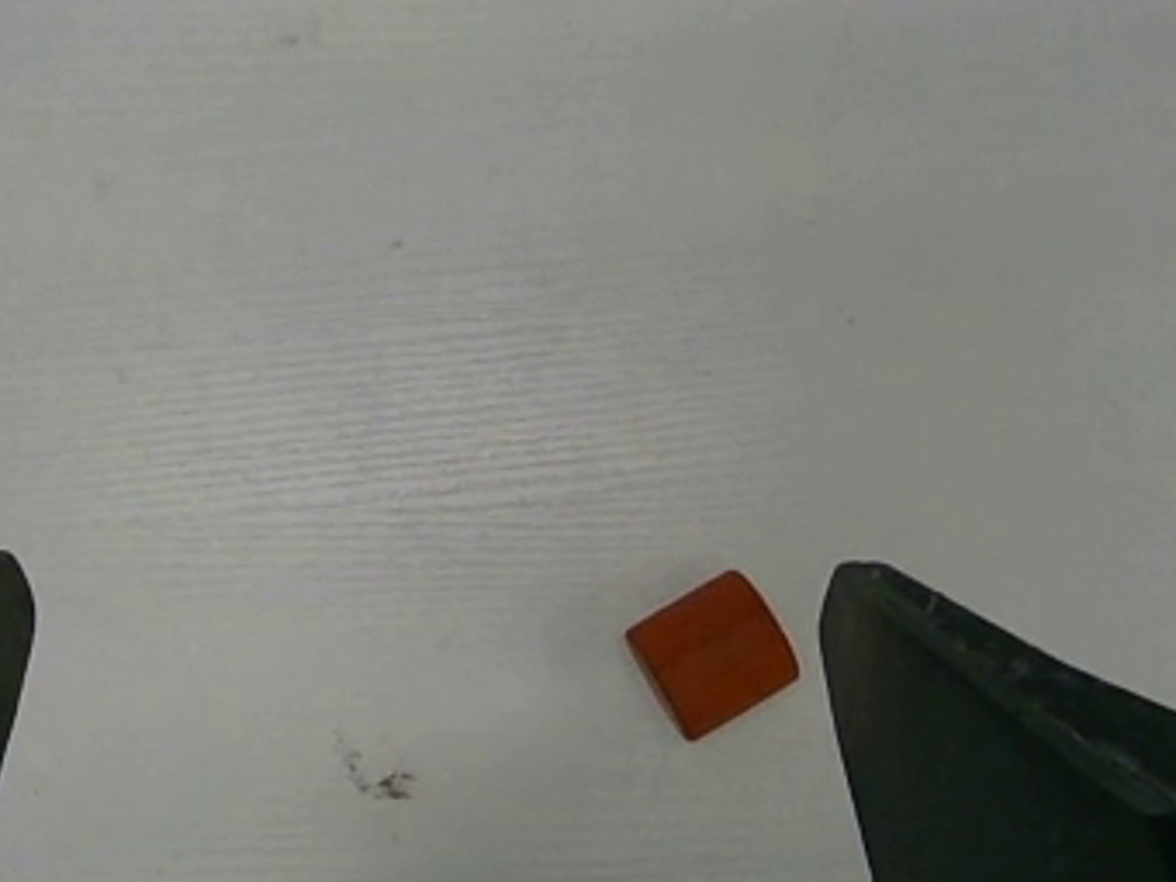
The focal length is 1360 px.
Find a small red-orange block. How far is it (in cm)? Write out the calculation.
Location: (714, 651)
Endpoints: (658, 687), (774, 617)
Apparent span = √((774 - 658)² + (687 - 617)²) = 135 px
True span ≈ 3.0 cm
Distance = focal length · true span / apparent span = 1360 · 3.0 / 135 = 30.2 cm
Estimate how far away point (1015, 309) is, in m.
0.326
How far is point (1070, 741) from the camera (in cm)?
9.3
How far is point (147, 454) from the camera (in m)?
0.326
